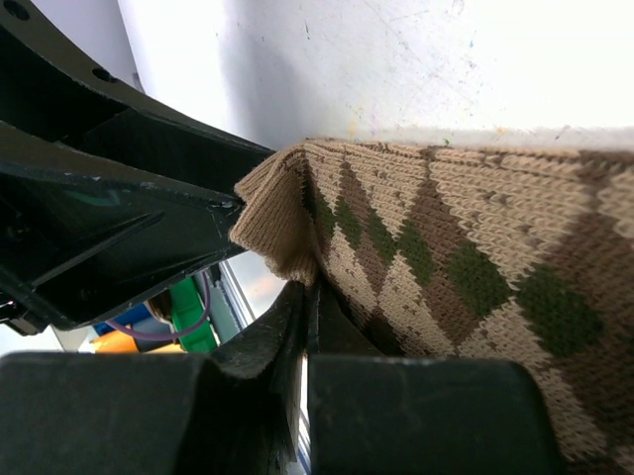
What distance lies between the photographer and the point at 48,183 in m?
0.118

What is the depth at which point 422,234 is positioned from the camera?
0.076 m

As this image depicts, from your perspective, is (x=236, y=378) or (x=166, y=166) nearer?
(x=236, y=378)

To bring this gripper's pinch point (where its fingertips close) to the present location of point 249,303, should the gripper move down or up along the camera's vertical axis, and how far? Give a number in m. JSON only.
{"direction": "down", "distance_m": 0.042}

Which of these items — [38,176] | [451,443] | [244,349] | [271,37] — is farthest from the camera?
[271,37]

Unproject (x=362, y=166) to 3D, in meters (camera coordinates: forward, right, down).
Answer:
(0.089, 0.008, -0.016)

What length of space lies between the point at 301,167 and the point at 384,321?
5.3 cm

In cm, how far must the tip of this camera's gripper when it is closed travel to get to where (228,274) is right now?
27.1

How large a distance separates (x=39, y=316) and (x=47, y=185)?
0.049 metres

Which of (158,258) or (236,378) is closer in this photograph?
(236,378)

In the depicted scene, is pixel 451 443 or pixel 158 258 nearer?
pixel 451 443

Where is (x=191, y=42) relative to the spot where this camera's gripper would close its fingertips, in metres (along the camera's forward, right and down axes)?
(0.081, -0.074, -0.134)

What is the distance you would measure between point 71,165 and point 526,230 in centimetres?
11.8

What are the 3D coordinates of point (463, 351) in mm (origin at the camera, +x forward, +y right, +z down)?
(76, 27, 23)

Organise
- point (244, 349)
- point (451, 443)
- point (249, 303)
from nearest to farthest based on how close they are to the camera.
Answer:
point (451, 443) → point (244, 349) → point (249, 303)

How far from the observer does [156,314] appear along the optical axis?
721 mm

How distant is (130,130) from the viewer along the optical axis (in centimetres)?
13.9

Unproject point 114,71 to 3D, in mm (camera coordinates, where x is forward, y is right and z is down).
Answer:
(608, -332, -259)

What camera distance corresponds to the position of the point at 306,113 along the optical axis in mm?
127

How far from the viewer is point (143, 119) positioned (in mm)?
137

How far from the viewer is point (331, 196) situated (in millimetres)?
107

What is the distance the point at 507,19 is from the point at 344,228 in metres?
0.061

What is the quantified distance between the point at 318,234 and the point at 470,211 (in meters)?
0.069

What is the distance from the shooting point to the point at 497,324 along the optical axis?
65 millimetres

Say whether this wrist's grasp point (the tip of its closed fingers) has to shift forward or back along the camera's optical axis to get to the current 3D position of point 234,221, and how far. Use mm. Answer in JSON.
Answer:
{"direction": "back", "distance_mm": 23}

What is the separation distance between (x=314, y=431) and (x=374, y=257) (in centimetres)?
6.8

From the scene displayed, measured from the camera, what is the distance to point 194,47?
0.752 ft
